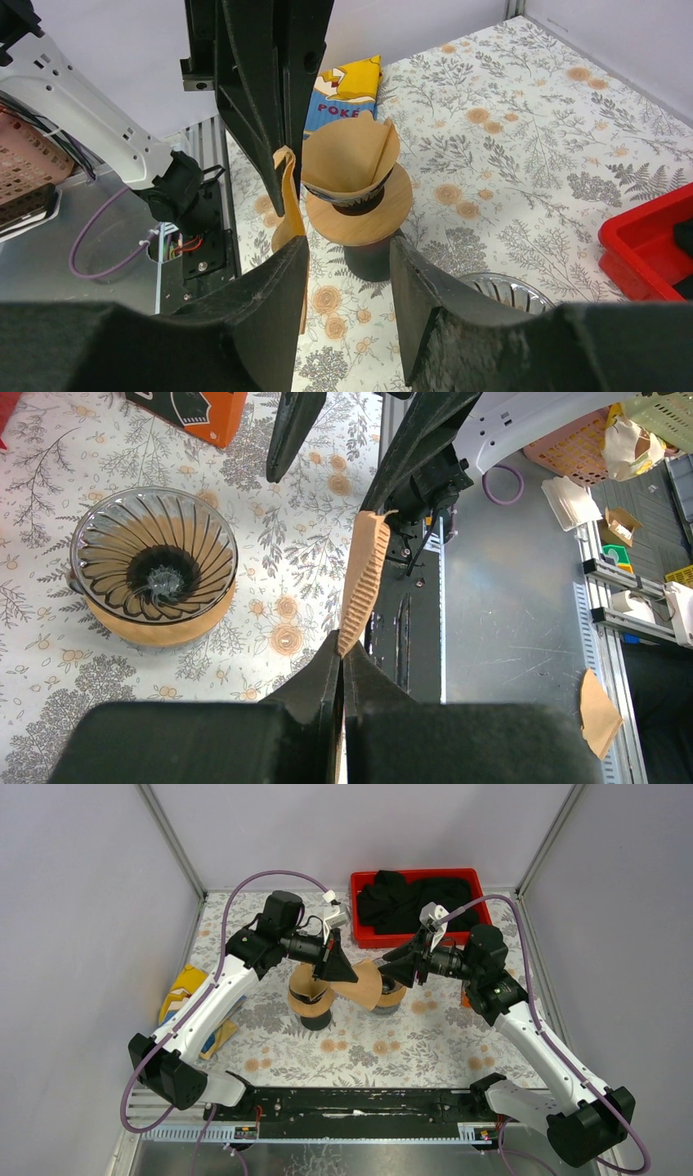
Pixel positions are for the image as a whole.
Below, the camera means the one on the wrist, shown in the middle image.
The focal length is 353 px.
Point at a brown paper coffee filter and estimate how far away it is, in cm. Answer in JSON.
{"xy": [364, 575], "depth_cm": 11.8}
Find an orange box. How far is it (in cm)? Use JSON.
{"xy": [192, 412], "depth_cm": 44.1}
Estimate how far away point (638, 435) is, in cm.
60.6
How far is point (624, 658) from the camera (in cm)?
74.9
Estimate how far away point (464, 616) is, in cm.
57.7
